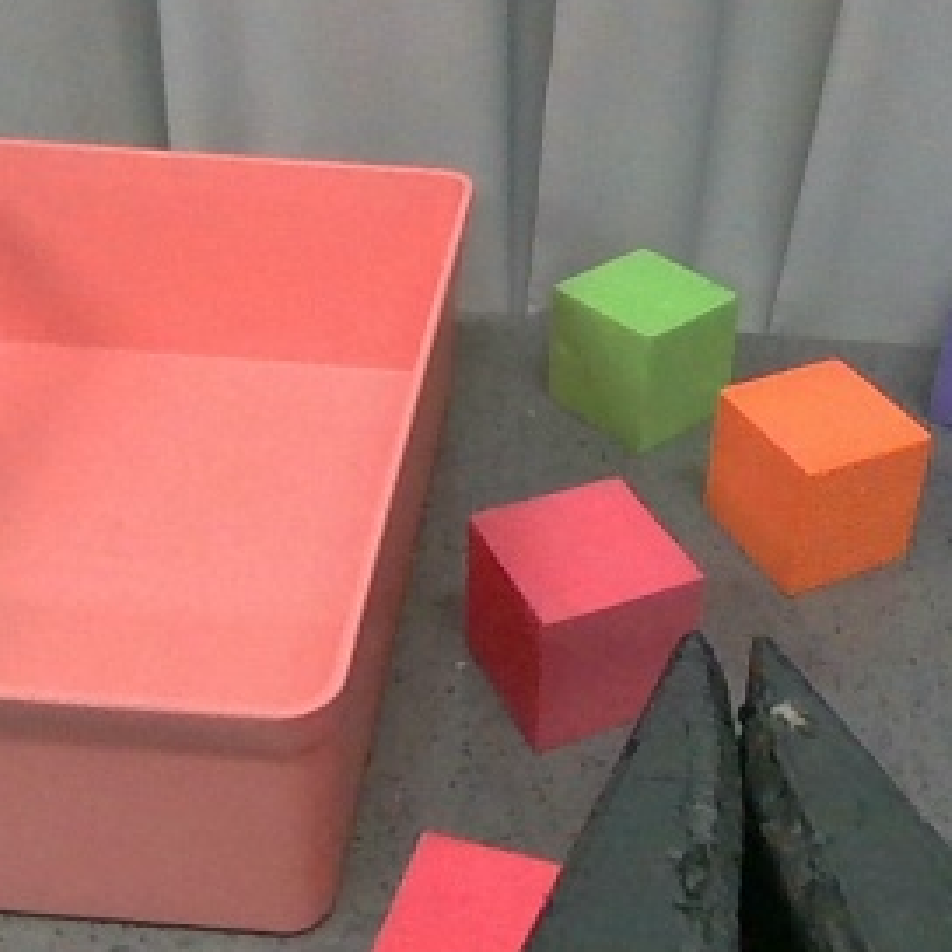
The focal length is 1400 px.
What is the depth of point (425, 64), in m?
0.66
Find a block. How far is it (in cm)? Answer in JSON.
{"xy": [817, 463], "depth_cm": 52.4}
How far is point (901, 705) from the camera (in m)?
0.51
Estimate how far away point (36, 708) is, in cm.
34.2
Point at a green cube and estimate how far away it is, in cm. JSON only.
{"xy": [638, 323], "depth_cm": 61.0}
